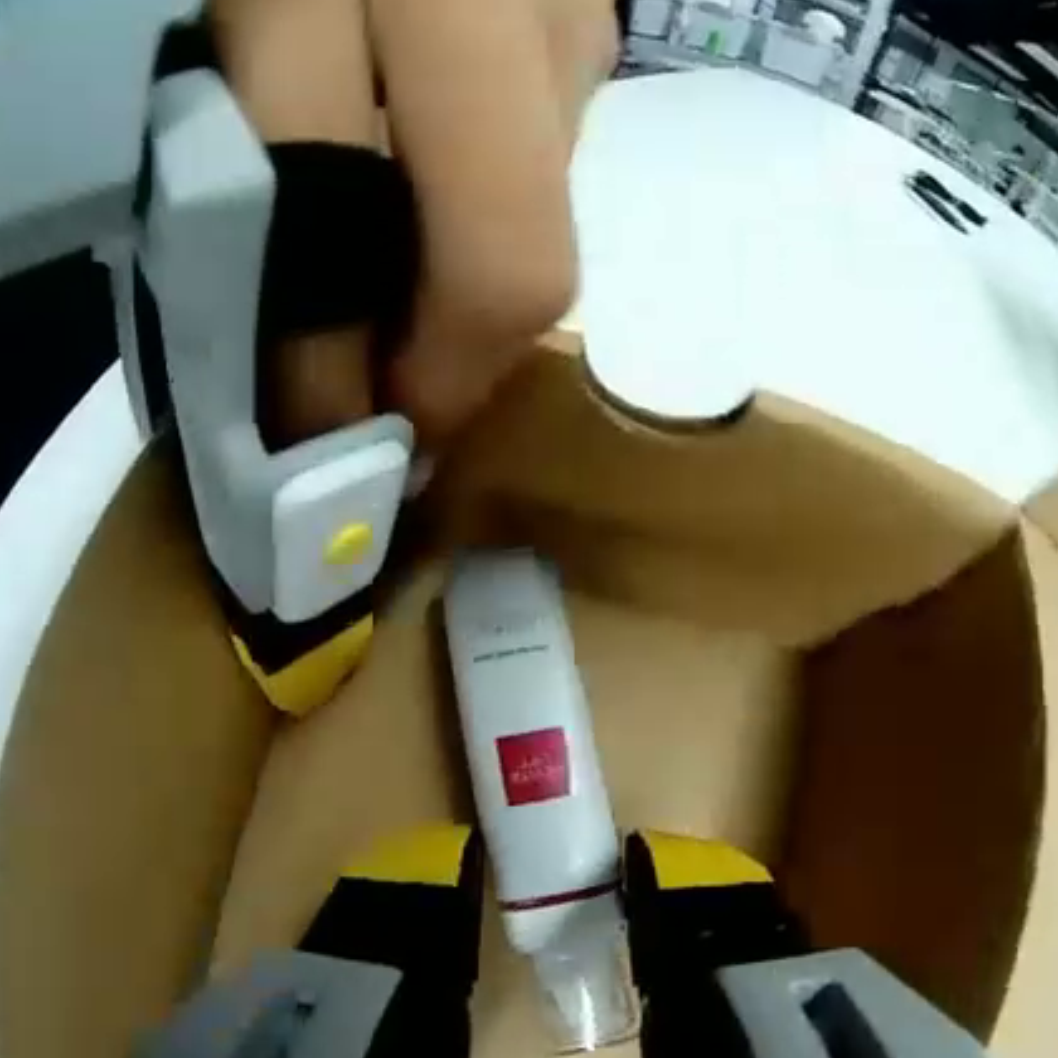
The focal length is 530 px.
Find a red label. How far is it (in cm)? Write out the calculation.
Position in the image: (532, 764)
Edge pixels: (500, 773), (567, 761)
Span in pixels = √((567 − 500)² + (773 − 761)²) = 68 px
Actual span ≈ 1.4 cm
Depth = focal length × actual span ÷ span in pixels = 530 × 1.4 ÷ 68 = 10.9 cm
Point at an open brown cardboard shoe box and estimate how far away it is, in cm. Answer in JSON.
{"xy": [872, 711], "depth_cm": 11.4}
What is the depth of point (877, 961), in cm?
7.6
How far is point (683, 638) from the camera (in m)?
0.151
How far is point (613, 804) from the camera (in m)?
0.133
